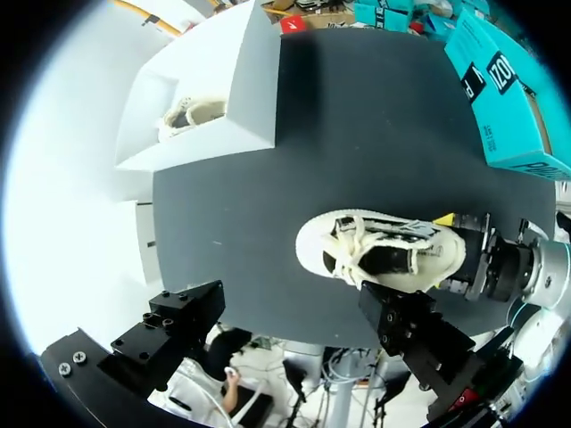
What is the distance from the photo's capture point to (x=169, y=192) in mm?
403

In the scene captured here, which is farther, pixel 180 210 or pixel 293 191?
pixel 180 210

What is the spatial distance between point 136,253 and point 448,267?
3.935 feet

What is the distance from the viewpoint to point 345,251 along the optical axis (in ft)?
0.673

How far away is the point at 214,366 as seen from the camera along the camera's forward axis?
0.778 metres

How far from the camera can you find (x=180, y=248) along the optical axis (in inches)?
16.07

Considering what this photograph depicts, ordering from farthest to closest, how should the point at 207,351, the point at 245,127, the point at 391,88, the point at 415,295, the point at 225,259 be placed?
the point at 207,351 → the point at 225,259 → the point at 391,88 → the point at 245,127 → the point at 415,295

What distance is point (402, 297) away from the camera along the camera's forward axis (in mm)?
70

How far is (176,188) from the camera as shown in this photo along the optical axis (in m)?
0.392

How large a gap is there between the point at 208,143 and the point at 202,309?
247 mm

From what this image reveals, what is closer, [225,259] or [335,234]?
[335,234]

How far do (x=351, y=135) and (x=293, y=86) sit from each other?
14.4 centimetres

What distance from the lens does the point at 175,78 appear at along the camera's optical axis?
368 millimetres

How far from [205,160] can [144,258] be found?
78.5 cm

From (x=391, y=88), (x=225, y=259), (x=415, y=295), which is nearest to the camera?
(x=415, y=295)

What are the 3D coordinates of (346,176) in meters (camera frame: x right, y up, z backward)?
(0.086, 0.066, -0.277)

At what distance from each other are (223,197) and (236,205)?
0.035m

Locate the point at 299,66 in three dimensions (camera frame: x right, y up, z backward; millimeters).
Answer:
(17, 296, -276)

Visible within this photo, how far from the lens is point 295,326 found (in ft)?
1.084

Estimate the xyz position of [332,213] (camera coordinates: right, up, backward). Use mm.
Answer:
(61, 8, -272)

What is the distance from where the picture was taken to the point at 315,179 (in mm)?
293

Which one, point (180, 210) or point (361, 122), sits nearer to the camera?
point (361, 122)

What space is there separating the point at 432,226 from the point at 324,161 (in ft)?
0.631
